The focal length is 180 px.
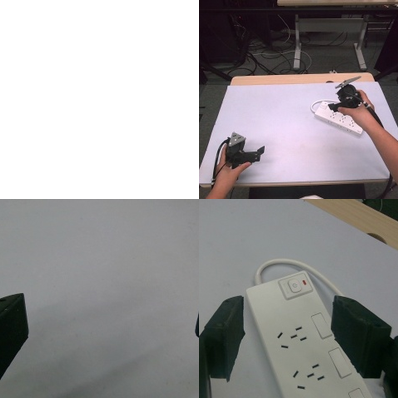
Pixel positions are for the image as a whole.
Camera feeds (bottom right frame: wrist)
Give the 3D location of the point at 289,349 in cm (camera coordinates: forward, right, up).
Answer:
(19.7, -1.0, -5.5)

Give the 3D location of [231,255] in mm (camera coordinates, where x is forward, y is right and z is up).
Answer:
(260, -101, 64)

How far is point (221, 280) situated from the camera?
0.788 feet

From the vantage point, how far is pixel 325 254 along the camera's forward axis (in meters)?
0.290

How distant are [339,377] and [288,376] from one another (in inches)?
2.11

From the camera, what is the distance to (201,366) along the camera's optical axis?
0.173 ft

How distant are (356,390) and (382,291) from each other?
148mm

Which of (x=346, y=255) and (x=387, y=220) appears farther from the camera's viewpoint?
(x=387, y=220)

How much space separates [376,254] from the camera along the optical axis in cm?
30.7

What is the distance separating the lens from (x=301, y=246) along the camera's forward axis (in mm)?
289

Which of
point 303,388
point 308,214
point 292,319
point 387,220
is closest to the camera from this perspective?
point 303,388

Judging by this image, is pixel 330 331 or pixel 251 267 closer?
pixel 330 331

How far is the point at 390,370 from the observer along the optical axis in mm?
73

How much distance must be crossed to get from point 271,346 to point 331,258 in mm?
168

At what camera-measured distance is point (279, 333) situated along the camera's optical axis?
0.202 metres

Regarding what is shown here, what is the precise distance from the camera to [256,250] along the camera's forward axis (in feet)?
0.892

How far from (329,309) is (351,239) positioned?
0.447ft
